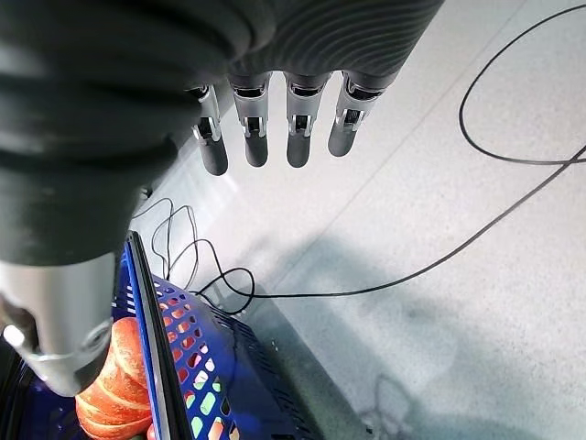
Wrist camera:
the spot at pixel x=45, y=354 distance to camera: 6.6cm
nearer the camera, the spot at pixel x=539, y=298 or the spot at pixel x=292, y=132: the spot at pixel x=292, y=132
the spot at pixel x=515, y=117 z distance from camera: 62.2cm
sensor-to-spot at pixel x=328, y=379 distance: 56.1cm
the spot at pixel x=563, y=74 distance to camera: 60.7cm
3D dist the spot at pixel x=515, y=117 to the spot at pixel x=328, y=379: 67.4cm
